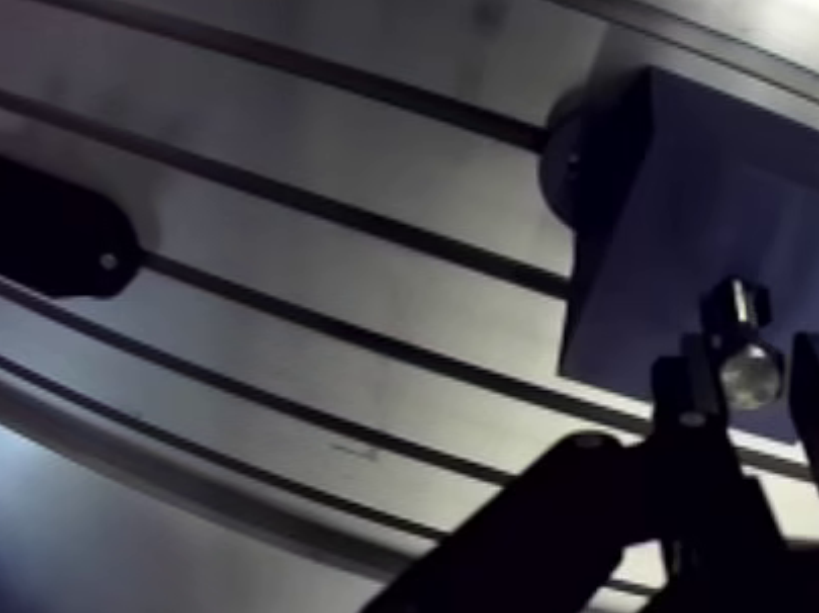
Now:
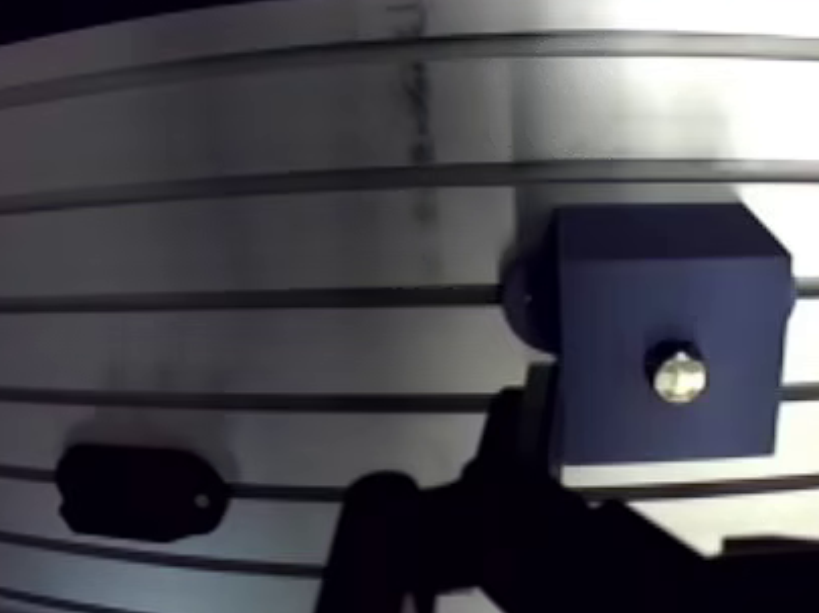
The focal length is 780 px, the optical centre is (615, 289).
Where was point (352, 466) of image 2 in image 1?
[290, 276]
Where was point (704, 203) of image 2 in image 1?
[814, 128]
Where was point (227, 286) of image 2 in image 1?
[220, 22]
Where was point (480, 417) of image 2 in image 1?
[458, 270]
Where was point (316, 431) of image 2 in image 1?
[263, 224]
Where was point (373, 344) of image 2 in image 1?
[365, 146]
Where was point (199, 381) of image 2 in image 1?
[149, 123]
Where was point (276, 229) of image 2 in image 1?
out of view
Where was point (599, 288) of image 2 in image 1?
[686, 182]
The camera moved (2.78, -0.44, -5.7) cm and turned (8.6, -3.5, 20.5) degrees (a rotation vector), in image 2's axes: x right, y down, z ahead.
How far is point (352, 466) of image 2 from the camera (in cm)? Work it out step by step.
In image 1: (290, 276)
Lens distortion: too large to triangulate
Depth ≈ 33.9 cm
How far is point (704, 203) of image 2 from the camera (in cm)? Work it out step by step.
In image 1: (814, 128)
Lens distortion: small
With the camera's turn undone = (814, 128) rotated by (-8.6, 3.5, -20.5) degrees = (811, 177)
Shift in x = 811 − 704 = 107 px
Pixels from centre = 811 − 615 = 196 px
Depth = (focal length × move right − pixels from centre × move ahead) ÷ shift = (780 × 2.78 − 196 × (-5.7)) ÷ 107 = (2168.4 − (-1117.2)) ÷ 107 = 3285.6 ÷ 107 = 30.7 cm
